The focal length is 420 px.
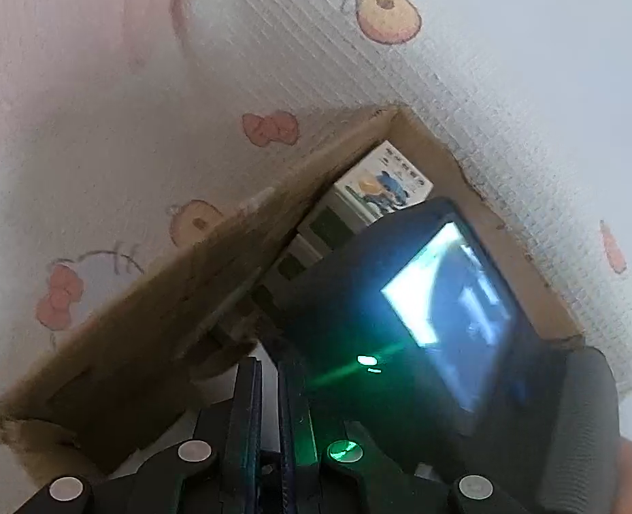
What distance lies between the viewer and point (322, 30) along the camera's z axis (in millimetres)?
279

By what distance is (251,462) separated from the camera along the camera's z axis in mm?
74

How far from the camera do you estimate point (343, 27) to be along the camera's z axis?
27.2 centimetres

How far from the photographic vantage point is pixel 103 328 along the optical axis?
0.12 metres

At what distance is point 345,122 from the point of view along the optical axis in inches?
12.41

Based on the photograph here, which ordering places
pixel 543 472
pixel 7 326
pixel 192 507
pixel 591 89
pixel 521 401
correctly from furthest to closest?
pixel 591 89, pixel 7 326, pixel 521 401, pixel 543 472, pixel 192 507

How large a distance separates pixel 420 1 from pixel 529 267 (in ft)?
0.72

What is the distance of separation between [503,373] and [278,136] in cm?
29.0

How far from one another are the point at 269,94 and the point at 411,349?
0.942ft

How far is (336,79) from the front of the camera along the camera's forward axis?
11.72 inches

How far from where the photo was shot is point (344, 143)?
22.6cm

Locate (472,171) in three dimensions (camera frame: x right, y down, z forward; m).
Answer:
(0.114, -0.061, 0.283)

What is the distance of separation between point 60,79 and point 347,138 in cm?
27.9

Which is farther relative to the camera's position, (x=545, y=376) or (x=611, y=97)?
(x=611, y=97)

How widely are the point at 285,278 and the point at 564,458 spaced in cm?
22.6

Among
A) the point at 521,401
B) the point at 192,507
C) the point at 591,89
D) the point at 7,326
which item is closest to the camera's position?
the point at 192,507

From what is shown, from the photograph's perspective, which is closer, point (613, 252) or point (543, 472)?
point (543, 472)

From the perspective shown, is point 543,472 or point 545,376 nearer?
point 543,472

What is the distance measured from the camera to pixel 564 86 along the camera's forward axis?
0.29m

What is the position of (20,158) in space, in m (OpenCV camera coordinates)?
(-0.254, -0.088, 0.290)

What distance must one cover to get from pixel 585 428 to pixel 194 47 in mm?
388

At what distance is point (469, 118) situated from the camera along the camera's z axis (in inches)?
10.80

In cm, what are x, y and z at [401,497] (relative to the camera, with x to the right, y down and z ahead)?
(1.6, 4.3, 6.5)
